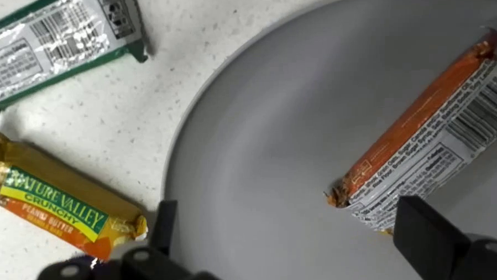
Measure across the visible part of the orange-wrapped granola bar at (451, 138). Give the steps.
Actual size ≈ 4.1 cm
Endpoints: (415, 100), (472, 160)
Size in pixels = √((472 - 415)² + (160 - 100)²) = 83 px
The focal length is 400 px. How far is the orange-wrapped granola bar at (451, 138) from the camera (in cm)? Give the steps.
Distance from the camera = focal length · actual size / size in pixels = 400 · 4.1 / 83 = 19.8 cm
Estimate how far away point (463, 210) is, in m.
0.245
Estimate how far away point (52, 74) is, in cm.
21.8
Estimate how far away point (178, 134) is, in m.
0.232
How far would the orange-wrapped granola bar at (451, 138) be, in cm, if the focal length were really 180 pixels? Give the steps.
Distance from the camera = focal length · actual size / size in pixels = 180 · 4.1 / 83 = 8.9 cm
